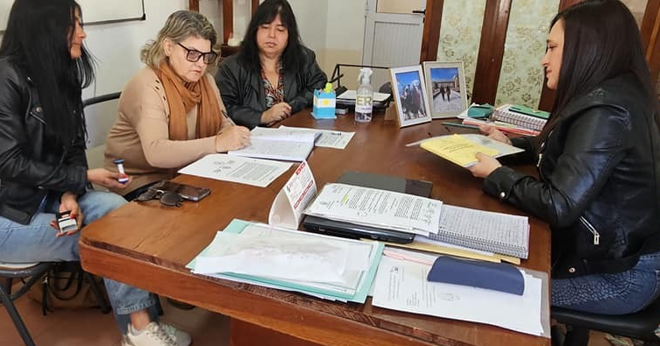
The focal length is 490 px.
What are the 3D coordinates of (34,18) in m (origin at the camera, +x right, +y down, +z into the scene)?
(-0.82, -0.43, 1.34)

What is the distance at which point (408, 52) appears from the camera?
4443 mm

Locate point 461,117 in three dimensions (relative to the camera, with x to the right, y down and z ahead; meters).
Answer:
(0.55, -0.23, 2.12)

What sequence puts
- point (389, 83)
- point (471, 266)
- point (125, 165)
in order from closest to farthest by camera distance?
point (471, 266) → point (125, 165) → point (389, 83)

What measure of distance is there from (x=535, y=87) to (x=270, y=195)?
2352mm

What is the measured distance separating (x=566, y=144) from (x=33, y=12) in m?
1.43

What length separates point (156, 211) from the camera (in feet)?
3.60

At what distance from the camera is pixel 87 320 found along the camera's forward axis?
5.83 ft

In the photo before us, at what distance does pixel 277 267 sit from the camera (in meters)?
0.86

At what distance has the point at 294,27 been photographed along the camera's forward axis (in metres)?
2.31

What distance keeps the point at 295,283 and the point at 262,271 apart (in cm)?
6

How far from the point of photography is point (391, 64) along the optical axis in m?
4.55

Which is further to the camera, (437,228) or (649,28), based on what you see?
(649,28)

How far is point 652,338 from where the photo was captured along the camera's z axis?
4.19ft

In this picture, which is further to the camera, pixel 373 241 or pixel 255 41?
pixel 255 41

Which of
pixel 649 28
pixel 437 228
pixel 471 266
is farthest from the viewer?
pixel 649 28

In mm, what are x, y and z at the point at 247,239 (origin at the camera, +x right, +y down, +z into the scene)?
(-163, 132, 965)

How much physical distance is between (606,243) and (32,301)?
1939 millimetres

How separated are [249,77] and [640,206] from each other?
161 cm

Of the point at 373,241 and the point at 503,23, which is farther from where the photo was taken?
the point at 503,23

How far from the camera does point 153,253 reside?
36.5 inches

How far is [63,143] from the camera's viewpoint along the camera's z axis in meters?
1.48

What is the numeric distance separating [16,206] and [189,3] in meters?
1.48
